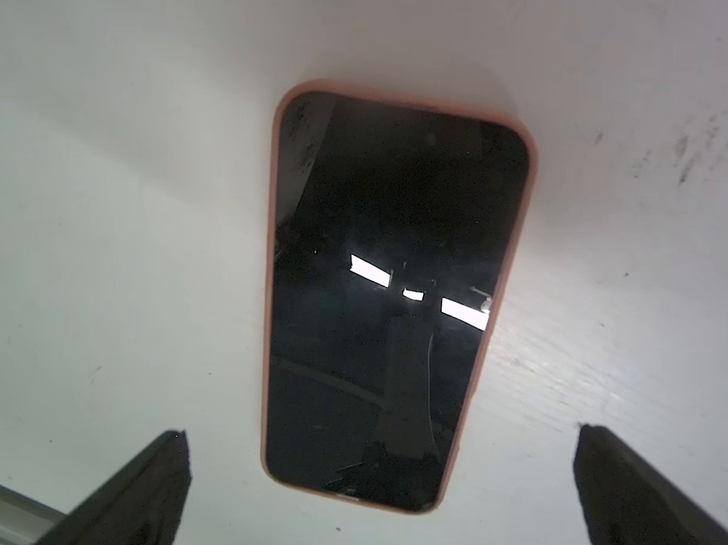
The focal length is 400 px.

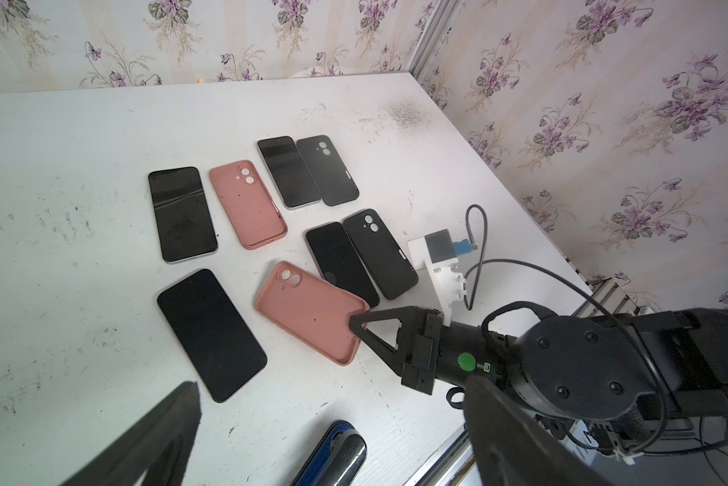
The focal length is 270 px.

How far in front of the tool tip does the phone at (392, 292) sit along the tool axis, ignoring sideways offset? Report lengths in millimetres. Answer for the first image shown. It's 47 mm.
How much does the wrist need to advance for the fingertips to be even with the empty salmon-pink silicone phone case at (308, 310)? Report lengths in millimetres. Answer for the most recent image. About 233 mm along the axis.
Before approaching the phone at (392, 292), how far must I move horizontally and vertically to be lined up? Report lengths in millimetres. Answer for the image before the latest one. Just 3 mm to the right and 10 mm up.
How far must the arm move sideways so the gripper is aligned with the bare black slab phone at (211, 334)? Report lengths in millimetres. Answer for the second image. Maybe 148 mm to the left.
